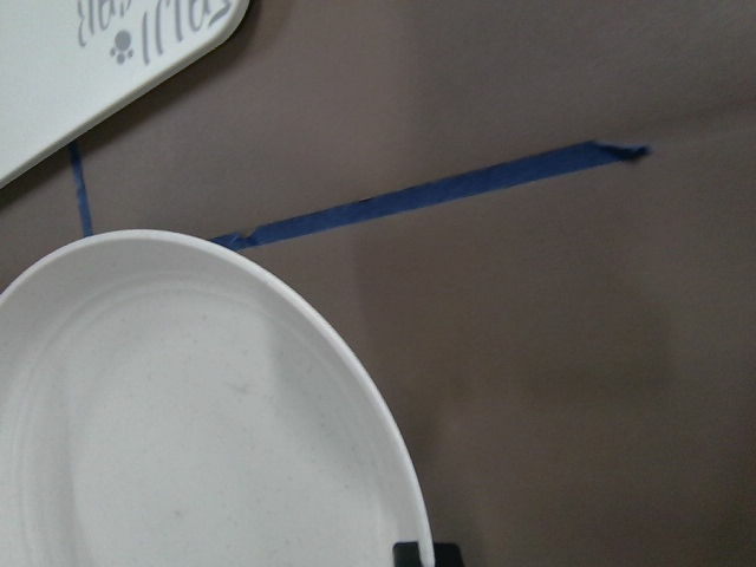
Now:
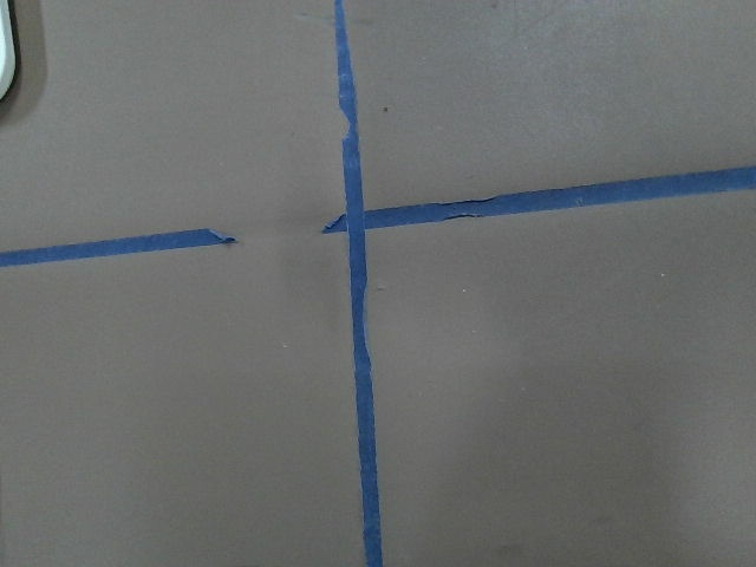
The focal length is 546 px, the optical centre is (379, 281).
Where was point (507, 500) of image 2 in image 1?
out of view
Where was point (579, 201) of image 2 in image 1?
out of view
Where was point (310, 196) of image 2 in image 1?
out of view
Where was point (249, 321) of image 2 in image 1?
[692, 280]
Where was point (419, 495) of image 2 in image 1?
out of view
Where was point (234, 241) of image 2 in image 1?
[645, 152]
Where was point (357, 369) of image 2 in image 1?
out of view
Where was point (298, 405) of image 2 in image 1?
out of view
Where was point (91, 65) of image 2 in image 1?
out of view
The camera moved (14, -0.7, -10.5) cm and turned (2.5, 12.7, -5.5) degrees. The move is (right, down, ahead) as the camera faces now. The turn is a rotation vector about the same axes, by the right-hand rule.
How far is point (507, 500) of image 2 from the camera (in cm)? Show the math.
Same point in image 1: out of view, so can't triangulate
Depth by eye ~ 27.6 cm
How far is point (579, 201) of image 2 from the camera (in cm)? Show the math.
Same point in image 1: out of view, so can't triangulate
Depth by eye ~ 26.6 cm
